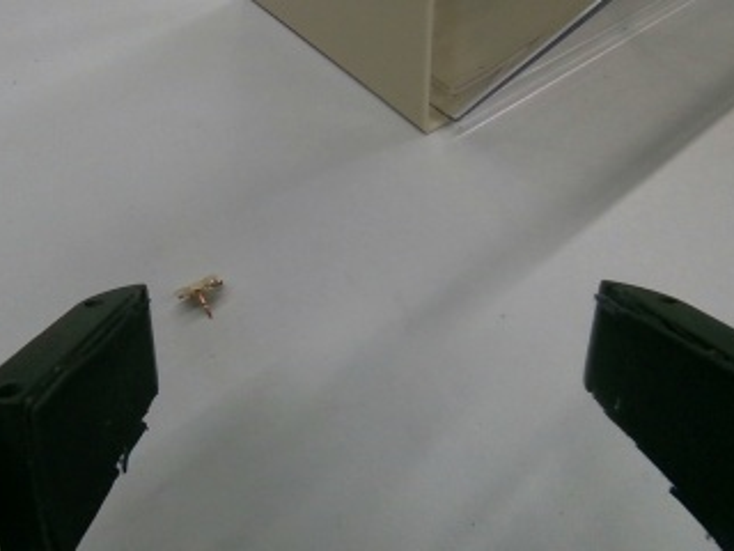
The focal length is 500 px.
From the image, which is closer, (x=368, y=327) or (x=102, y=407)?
(x=102, y=407)

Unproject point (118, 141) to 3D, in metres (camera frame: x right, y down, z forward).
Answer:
(-0.090, -0.049, 0.173)

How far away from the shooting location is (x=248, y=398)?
127 millimetres

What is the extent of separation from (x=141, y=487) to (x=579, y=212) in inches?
6.24

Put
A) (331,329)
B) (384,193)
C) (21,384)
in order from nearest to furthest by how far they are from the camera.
(21,384)
(331,329)
(384,193)

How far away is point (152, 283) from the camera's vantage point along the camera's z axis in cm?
14.2

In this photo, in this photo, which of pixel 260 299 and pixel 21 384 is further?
pixel 260 299

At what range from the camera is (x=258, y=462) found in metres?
0.119

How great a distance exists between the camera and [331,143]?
18.3cm

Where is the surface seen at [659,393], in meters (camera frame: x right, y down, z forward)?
(0.041, 0.017, 0.074)

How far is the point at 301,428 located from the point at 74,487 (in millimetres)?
68

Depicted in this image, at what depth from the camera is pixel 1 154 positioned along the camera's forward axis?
0.534 feet

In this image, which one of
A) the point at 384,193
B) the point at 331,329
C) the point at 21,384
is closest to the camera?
the point at 21,384

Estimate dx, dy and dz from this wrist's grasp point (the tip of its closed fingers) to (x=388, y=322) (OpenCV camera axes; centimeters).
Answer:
(0.7, 0.6, 3.1)

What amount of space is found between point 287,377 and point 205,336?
0.026m

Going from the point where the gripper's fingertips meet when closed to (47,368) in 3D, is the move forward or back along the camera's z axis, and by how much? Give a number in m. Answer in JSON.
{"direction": "back", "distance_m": 0.054}

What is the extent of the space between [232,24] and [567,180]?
0.158 m

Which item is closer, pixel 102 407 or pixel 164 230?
pixel 102 407

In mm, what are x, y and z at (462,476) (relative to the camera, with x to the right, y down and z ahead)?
(23, 49, 123)

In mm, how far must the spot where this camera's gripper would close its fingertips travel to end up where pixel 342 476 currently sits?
41

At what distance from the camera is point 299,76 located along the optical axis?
0.669 feet

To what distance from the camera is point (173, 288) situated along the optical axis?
14.2cm

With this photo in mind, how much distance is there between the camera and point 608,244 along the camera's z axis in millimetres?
171

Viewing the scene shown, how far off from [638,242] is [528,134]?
0.188ft

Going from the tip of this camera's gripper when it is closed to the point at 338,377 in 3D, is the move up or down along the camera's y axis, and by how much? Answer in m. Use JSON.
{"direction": "down", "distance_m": 0.020}

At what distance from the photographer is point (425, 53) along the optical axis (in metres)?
0.171

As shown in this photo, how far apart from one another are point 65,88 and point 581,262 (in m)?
0.201
